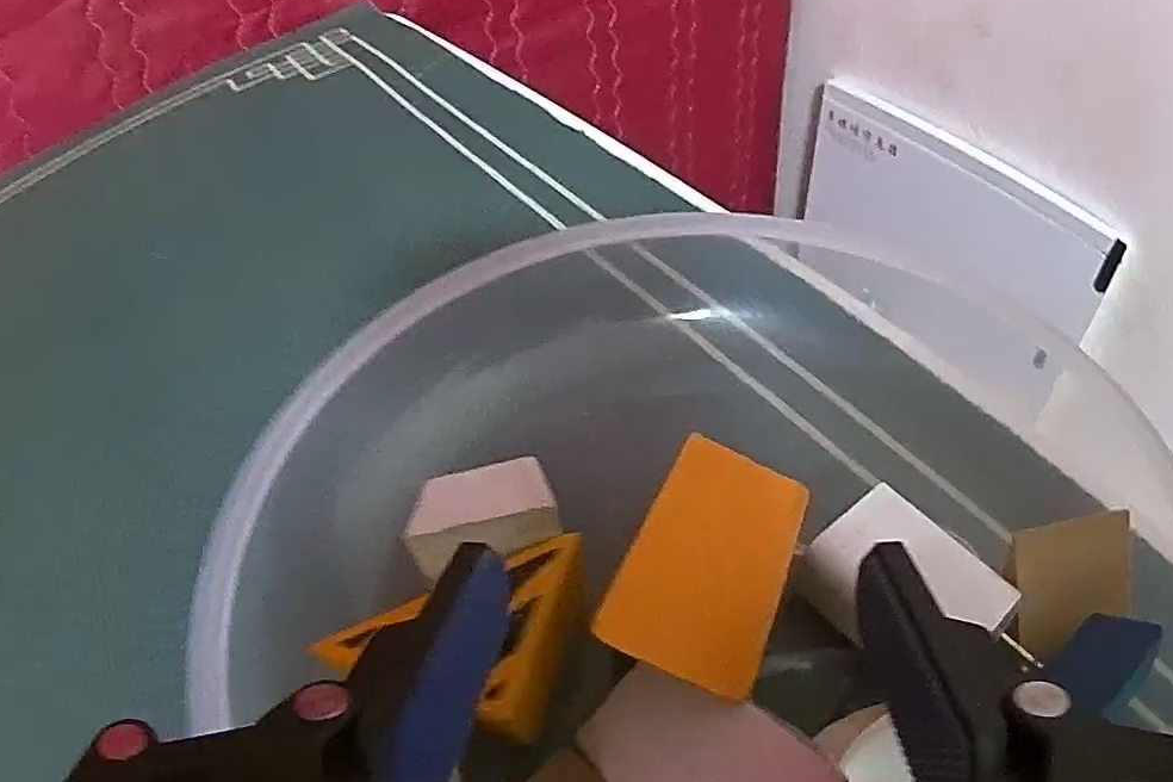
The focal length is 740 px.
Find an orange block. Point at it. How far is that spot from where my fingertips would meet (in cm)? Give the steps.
Where the fingertips would meet: pixel (686, 553), depth ≈ 13.1 cm
Orange block: pixel (691, 599), depth ≈ 12.2 cm
Forward = object depth - fingertip depth = 12.2 - 13.1 = -0.9 cm
Right of the fingertips ≈ 0.1 cm
Down from the fingertips ≈ 0.6 cm
Straight-line distance = √(forward² + right² + down²) = √((-0.9)² + 0.1² + 0.6²) = 1.1 cm
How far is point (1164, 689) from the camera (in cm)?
13.5
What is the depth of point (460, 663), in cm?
8.9
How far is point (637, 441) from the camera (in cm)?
19.1
